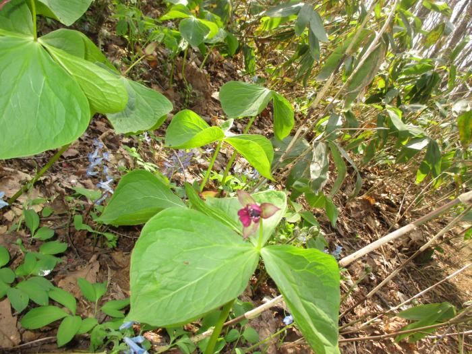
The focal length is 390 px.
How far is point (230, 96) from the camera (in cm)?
65.7
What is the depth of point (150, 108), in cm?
52.5
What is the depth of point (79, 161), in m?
0.835
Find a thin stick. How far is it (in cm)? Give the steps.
Position in the image: (405, 228)
Opposite edges: (339, 263), (471, 193)
Span in pixels = √((471 − 339)² + (263 − 193)²) = 149 px
True span ≈ 20.3 cm
Distance = focal length × true span ÷ span in pixels = 390 × 20.3 ÷ 149 = 53.1 cm
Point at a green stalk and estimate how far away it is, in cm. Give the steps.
Position in the image: (235, 153)
Opposite edges: (221, 185), (254, 116)
Span in pixels = √((254 − 221)² + (185 − 116)²) = 76 px
True span ≈ 13.9 cm
Distance = focal length × true span ÷ span in pixels = 390 × 13.9 ÷ 76 = 71.3 cm
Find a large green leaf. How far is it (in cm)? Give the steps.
Position in the image: (187, 267)
Opposite edges: (131, 297), (242, 239)
Span in pixels = √((242 − 131)² + (297 − 239)²) = 125 px
True span ≈ 12.2 cm
Distance = focal length × true span ÷ span in pixels = 390 × 12.2 ÷ 125 = 38.1 cm
